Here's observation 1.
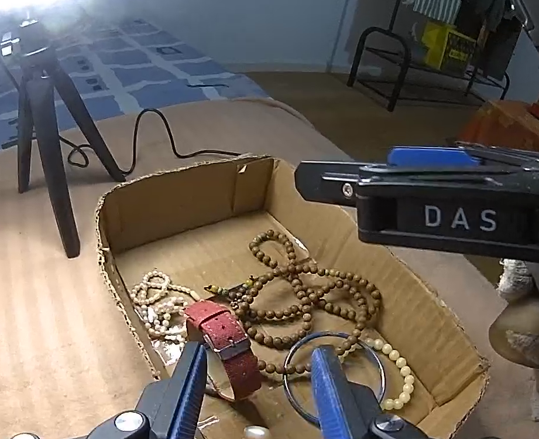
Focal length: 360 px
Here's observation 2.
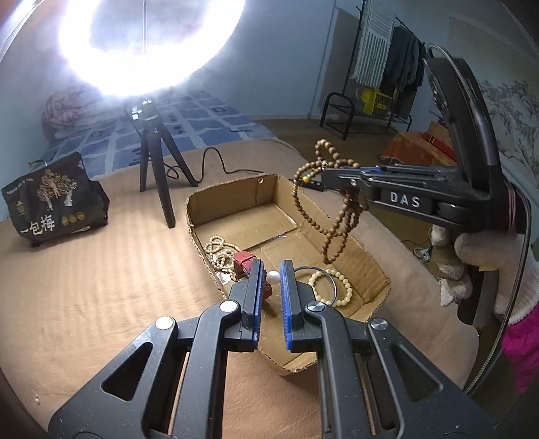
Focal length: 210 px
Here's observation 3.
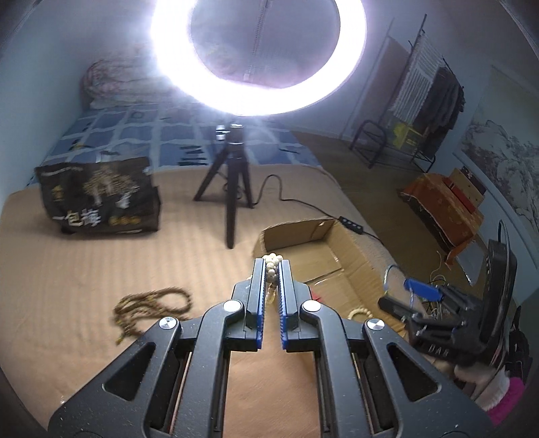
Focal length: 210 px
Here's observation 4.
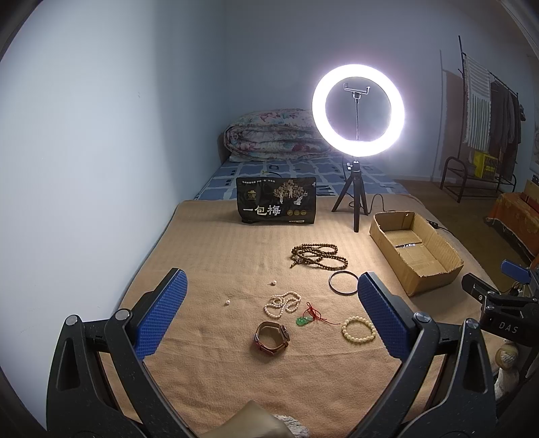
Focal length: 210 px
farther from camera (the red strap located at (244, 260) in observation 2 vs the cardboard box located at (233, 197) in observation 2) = the cardboard box
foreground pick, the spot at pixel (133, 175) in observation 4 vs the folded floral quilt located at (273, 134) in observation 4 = the spot at pixel (133, 175) in observation 4
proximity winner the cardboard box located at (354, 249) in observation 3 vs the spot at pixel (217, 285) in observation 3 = the spot at pixel (217, 285) in observation 3
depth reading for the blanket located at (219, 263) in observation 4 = 48.6 cm
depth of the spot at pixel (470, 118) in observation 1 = 206.4 cm
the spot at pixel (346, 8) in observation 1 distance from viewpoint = 181.8 cm
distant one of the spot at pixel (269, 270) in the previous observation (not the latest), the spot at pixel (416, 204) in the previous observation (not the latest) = the spot at pixel (416, 204) in the previous observation (not the latest)
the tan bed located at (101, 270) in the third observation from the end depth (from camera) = 22.7 cm
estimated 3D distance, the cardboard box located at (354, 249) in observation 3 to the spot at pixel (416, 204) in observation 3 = 148.4 cm
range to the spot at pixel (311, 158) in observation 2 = 133.2 cm
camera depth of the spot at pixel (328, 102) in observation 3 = 169.8 cm
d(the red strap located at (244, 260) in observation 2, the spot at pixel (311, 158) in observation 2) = 122.5 cm
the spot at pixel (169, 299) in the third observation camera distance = 25.6 cm
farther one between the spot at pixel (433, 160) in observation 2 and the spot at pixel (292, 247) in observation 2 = the spot at pixel (433, 160) in observation 2
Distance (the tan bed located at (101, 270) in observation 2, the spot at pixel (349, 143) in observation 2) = 187.1 cm
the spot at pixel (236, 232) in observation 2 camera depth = 31.8 cm
